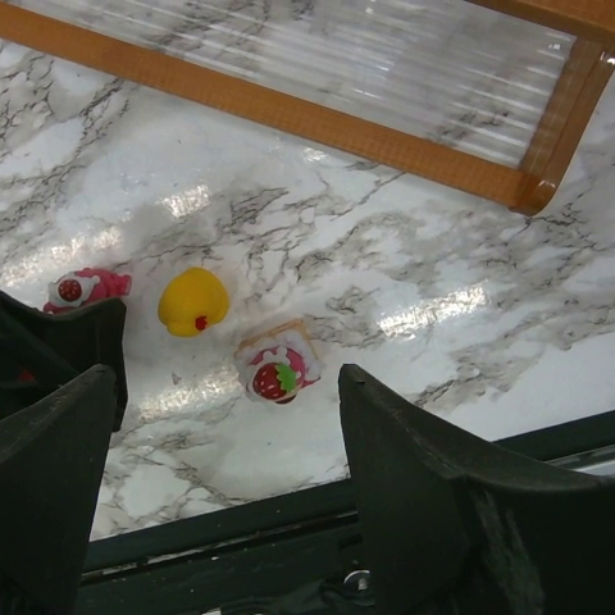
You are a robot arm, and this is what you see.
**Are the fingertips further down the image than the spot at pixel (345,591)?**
no

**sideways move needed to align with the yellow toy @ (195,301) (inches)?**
0.9 left

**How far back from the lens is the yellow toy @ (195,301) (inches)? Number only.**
11.8

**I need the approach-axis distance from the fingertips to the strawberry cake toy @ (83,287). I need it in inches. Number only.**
5.0

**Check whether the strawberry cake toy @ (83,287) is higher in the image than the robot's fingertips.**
yes

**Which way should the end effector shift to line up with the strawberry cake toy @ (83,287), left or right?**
left

